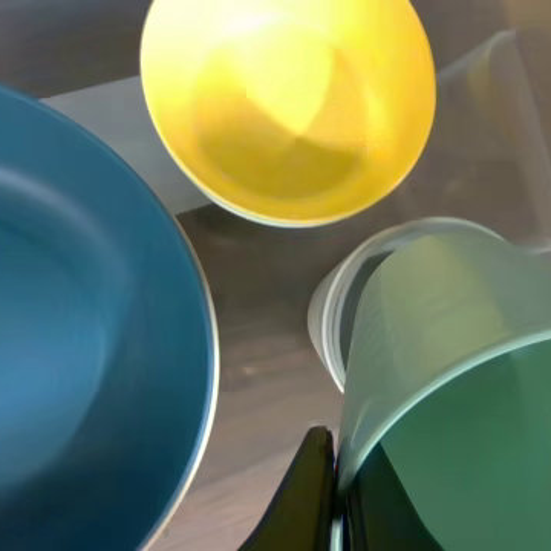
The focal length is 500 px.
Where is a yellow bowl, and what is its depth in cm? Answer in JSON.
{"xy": [291, 81], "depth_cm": 24.6}
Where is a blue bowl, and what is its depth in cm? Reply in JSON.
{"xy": [35, 351], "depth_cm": 21.4}
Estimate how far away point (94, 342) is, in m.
0.22
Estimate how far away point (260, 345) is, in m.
0.26
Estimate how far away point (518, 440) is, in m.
0.14
